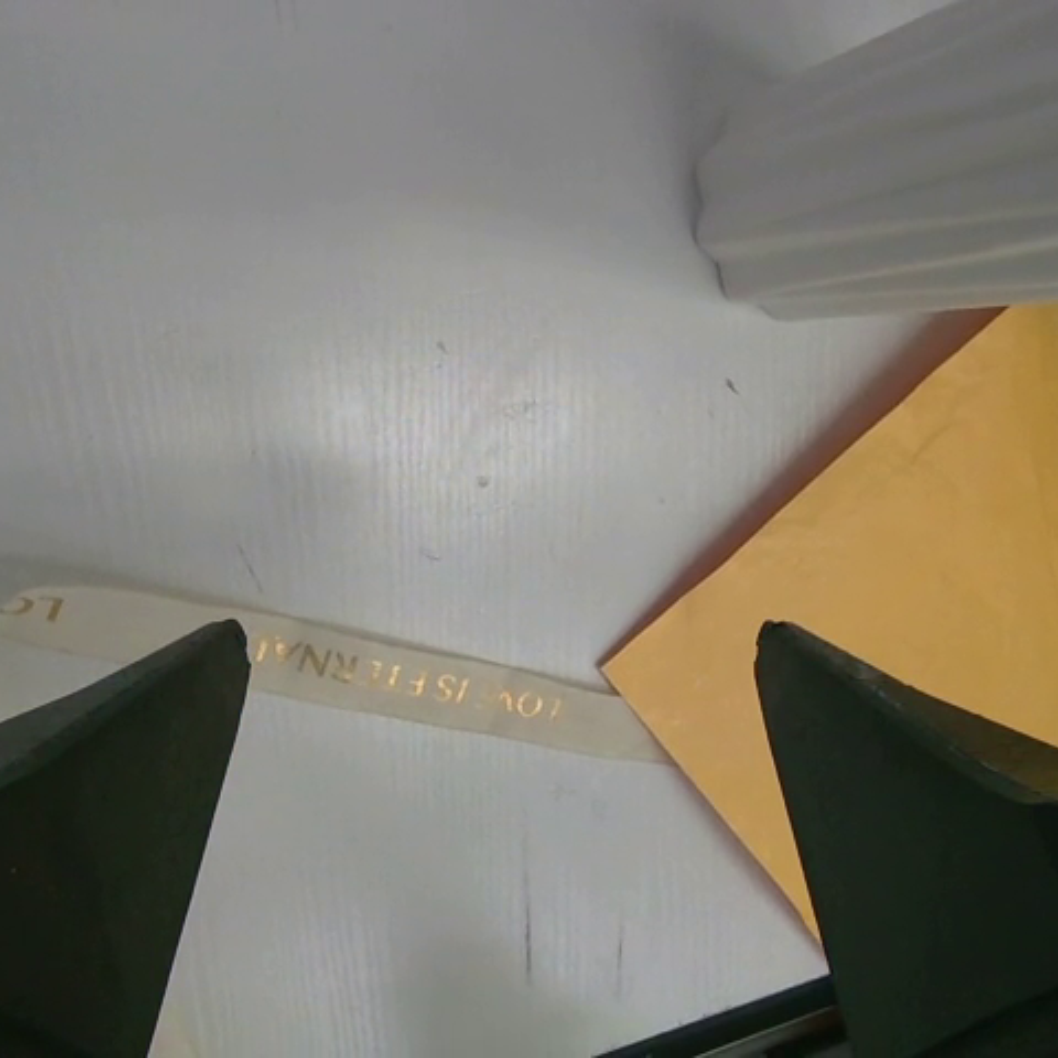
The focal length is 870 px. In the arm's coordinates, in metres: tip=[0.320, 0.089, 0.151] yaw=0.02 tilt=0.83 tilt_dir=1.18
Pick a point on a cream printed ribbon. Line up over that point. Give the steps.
Cream printed ribbon: at (439, 684)
Spot straight below the gripper: (332, 544)
Error right in the image ≈ 0.034 m
Error up in the image ≈ -0.050 m
Image right, in the arm's axes = (cos(yaw), sin(yaw)) = (cos(0.02), sin(0.02)) = (1.000, 0.020)
Image up, in the arm's axes = (-sin(yaw), cos(yaw)) = (-0.020, 1.000)
Move = error right × image right + error up × image up = 0.034 × (1.000, 0.020) + (-0.050) × (-0.020, 1.000) = (0.035, -0.049) m
New position = tip + move = (0.320, 0.089) + (0.035, -0.049) = (0.355, 0.040) m
Distance to move = √(0.035² + (-0.049)²) = 0.060 m
Lined up before the move (within 0.02 m)? 0.060 ≥ 0.02, so no
